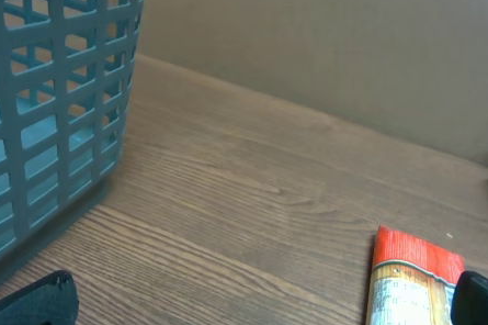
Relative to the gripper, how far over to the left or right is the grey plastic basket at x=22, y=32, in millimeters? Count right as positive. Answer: -113
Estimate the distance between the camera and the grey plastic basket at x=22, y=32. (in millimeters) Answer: 170
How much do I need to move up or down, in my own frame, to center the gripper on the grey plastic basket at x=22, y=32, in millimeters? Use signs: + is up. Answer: 55
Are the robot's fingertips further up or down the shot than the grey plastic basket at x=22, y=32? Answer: down
